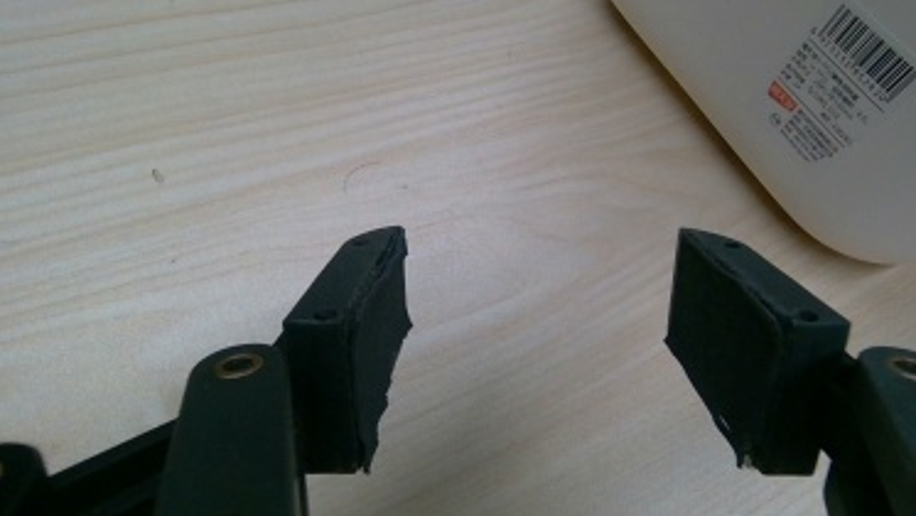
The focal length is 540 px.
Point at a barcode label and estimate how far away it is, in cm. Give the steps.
Location: (846, 33)
Opposite edges: (830, 17), (902, 87)
Size in the image = √((902 - 830)² + (87 - 17)²) = 100 px
Real size ≈ 2.4 cm
Distance from the camera = focal length · real size / size in the image = 540 · 2.4 / 100 = 13.0 cm
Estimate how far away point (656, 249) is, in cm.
16.1
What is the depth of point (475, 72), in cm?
18.9
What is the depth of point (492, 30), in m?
0.202
